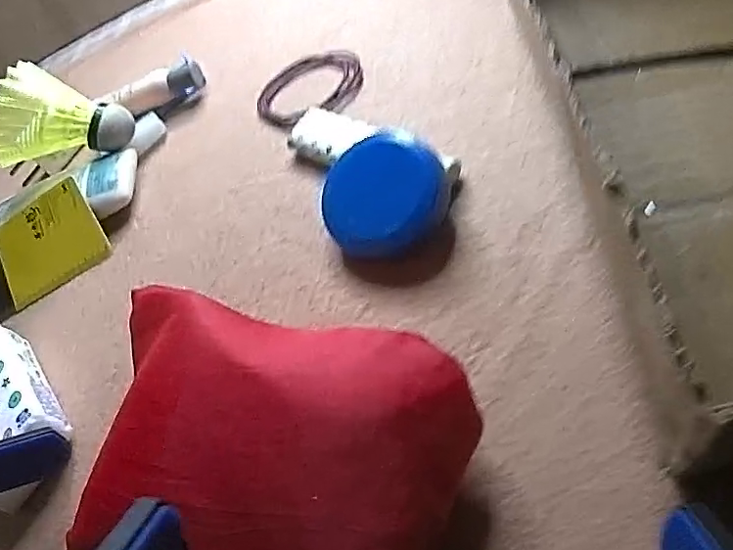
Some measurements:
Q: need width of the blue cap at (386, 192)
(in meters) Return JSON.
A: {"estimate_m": 0.05}
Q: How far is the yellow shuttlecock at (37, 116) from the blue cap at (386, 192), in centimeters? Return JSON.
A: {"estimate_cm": 21}
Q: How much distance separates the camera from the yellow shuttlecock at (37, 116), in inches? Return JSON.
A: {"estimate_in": 10}
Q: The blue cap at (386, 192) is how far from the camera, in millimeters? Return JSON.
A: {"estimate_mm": 219}
